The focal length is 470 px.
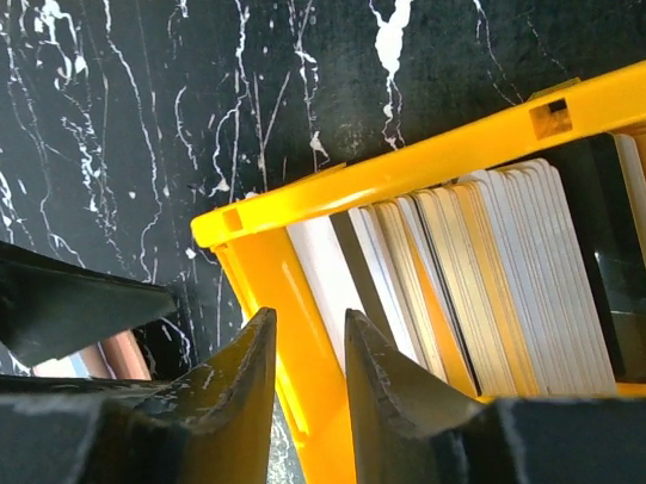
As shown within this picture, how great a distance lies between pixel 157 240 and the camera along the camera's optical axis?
27.0cm

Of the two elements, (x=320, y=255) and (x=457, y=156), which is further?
(x=320, y=255)

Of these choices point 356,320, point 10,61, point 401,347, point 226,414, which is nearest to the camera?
point 226,414

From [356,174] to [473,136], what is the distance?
29mm

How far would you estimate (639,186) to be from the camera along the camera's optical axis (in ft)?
0.467

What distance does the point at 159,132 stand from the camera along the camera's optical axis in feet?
0.800

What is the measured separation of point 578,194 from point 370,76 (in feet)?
0.292

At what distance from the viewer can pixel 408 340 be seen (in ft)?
0.598

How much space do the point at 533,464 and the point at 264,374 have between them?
0.257 feet

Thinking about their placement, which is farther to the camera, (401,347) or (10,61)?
(10,61)

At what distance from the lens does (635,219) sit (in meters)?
0.145

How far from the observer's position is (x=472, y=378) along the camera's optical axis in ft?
0.588

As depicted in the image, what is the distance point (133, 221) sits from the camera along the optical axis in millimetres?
273

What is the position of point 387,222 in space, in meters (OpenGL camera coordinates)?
(0.024, 0.007, -0.174)

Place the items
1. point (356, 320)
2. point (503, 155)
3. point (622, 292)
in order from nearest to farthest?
1. point (503, 155)
2. point (356, 320)
3. point (622, 292)

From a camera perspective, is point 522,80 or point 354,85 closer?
point 522,80

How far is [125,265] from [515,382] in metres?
0.230

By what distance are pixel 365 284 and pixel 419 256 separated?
25 mm

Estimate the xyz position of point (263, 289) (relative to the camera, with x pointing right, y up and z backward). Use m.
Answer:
(-0.025, -0.020, -0.199)

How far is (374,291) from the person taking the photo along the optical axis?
0.602 feet

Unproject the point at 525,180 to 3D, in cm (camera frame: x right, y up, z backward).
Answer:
(6.5, 2.0, -15.0)

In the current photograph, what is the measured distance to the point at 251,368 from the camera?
0.303ft
